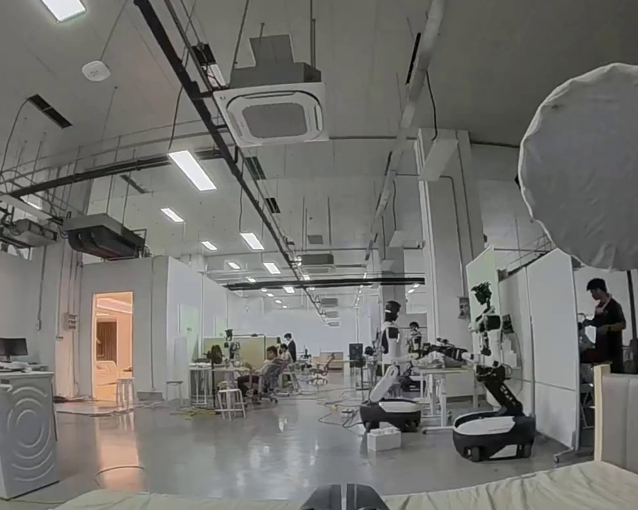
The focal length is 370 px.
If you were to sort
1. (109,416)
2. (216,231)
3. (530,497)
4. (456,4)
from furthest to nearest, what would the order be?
1. (216,231)
2. (109,416)
3. (456,4)
4. (530,497)

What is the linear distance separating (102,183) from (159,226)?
5.388 ft

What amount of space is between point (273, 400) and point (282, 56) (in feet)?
19.067

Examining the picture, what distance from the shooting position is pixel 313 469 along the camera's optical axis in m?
2.839

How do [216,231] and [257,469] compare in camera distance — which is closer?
[257,469]

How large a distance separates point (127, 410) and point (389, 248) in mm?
6343

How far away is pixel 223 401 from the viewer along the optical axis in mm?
5853

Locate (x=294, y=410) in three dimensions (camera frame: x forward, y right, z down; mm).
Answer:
(5861, -442, 2587)

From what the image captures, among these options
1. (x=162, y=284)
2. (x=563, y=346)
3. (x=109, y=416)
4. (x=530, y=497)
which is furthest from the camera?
(x=162, y=284)

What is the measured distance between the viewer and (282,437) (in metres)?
4.033

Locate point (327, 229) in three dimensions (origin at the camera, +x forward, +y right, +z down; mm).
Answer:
(9109, 203, -620)

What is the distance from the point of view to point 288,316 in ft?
26.276

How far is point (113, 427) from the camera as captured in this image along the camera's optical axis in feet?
14.255

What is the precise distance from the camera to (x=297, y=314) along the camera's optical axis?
799.9 centimetres

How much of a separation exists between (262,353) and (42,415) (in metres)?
5.222

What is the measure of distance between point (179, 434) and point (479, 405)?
4.227 m

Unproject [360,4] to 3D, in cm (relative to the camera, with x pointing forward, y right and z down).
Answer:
(429.5, 48.4, -335.8)

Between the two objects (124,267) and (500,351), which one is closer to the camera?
(500,351)

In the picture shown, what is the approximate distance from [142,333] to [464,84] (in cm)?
752.0

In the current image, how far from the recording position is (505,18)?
13.551 ft

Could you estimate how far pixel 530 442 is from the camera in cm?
246.8

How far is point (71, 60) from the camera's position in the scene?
4505 mm
